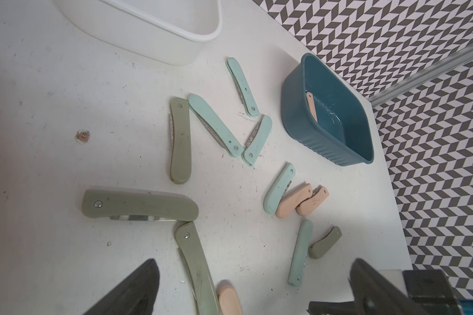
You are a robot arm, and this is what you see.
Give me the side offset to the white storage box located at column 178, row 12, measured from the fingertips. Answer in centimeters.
10.0 cm left
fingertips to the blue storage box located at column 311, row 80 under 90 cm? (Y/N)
Y
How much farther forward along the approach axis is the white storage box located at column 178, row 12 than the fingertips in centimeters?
28.6 cm
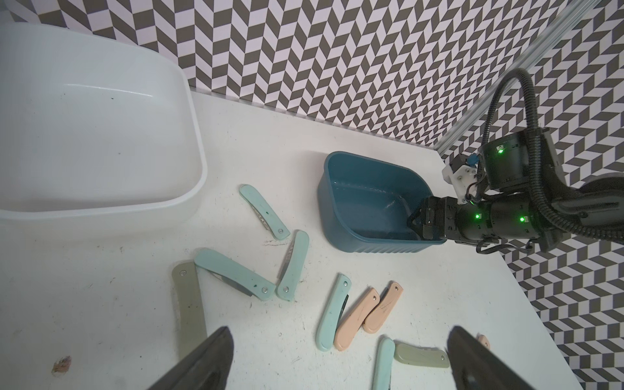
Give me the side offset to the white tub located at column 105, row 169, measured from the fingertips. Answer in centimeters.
26.7 cm left
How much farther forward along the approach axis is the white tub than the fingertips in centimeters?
18.7 cm
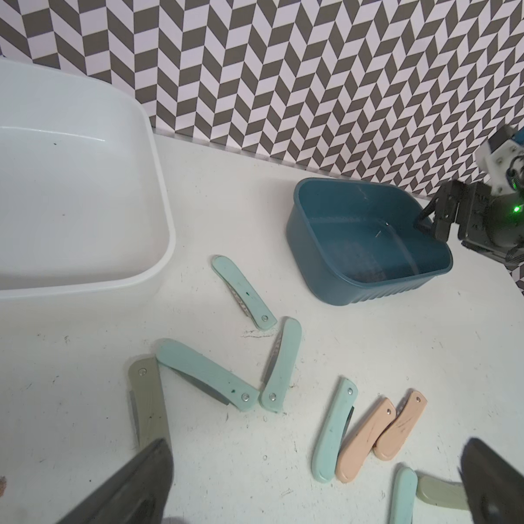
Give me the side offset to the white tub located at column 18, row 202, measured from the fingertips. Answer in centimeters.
26.7 cm left
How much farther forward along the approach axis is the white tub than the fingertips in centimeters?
21.2 cm
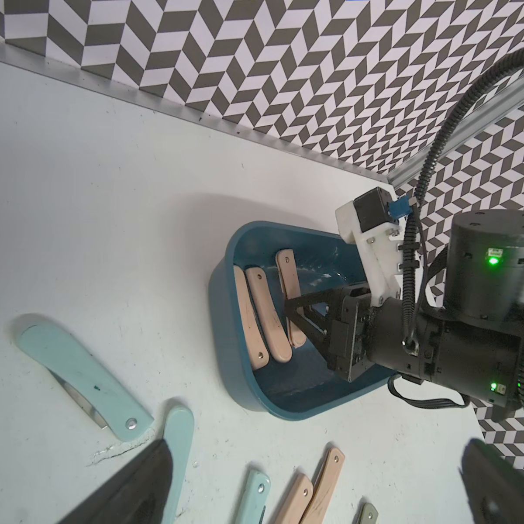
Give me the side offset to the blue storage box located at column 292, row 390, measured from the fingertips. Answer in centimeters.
1.3 cm left
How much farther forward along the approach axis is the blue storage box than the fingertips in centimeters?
17.1 cm
